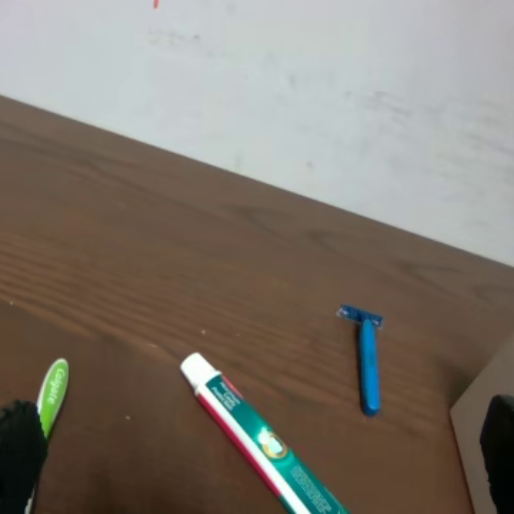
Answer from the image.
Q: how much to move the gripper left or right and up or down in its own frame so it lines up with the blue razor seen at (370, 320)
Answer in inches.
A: right: 4.0 inches; down: 6.0 inches
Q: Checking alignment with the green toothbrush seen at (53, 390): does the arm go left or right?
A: left
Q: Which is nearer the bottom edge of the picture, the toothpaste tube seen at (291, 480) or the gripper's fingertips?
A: the toothpaste tube seen at (291, 480)
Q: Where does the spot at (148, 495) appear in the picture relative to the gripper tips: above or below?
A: below
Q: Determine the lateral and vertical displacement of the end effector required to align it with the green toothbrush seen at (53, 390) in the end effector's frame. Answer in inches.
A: left: 4.4 inches; down: 4.3 inches
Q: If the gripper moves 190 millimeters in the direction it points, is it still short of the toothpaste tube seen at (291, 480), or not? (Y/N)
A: N
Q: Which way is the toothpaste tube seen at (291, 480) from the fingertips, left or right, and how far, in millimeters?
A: right: 22 millimeters
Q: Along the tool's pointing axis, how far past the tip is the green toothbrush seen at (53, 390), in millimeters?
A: 131 millimeters
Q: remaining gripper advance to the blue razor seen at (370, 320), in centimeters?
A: 26.7 centimeters
